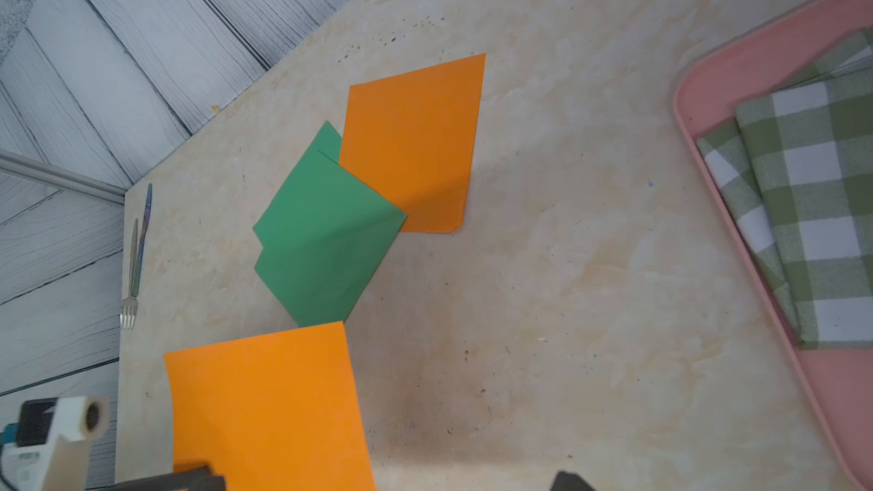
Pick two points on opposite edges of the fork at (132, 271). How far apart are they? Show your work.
Real size ≈ 20.5 cm
Edge pixels: (126, 328), (138, 219)
Apparent size = √((138 - 126)² + (328 - 219)²) = 110 px
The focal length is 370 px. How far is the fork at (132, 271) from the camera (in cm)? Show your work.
Depth = focal length × real size / apparent size = 370 × 20.5 / 110 = 69.0 cm
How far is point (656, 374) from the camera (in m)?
0.282
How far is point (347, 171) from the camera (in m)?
0.479
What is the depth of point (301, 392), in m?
0.233
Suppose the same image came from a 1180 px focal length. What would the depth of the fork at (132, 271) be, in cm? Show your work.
Depth = focal length × real size / apparent size = 1180 × 20.5 / 110 = 219.9 cm
